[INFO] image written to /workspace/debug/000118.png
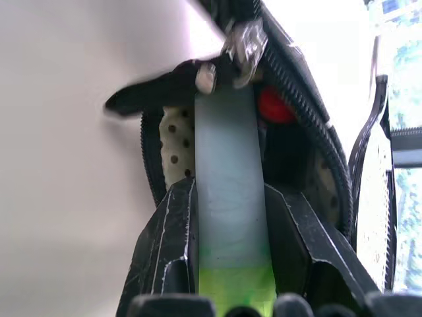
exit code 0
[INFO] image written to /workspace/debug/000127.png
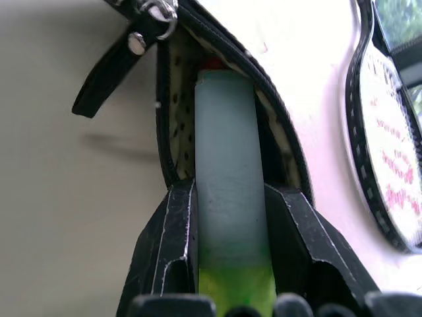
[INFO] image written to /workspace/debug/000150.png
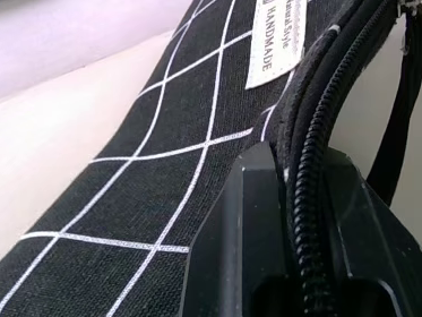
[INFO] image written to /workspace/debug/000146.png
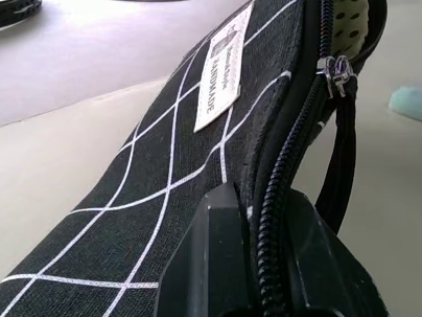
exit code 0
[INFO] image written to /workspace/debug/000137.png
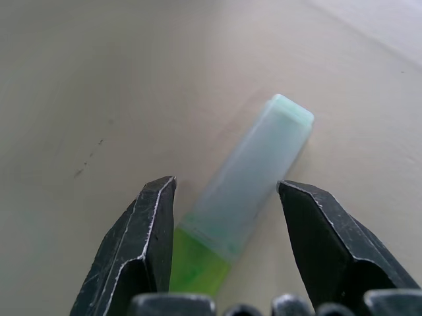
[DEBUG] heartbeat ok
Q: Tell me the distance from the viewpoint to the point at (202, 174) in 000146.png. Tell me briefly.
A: Around 0.131 m.
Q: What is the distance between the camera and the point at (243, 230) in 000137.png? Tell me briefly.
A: Around 0.098 m.
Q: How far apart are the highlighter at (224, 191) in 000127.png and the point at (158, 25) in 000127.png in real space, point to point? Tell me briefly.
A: The distance is about 0.058 m.
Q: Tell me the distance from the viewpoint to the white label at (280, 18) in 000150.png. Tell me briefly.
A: Somewhere near 0.147 m.
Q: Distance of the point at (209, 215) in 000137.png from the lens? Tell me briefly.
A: Roughly 0.098 m.
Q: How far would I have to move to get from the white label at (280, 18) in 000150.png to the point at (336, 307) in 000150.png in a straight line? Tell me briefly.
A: Around 0.109 m, point to point.
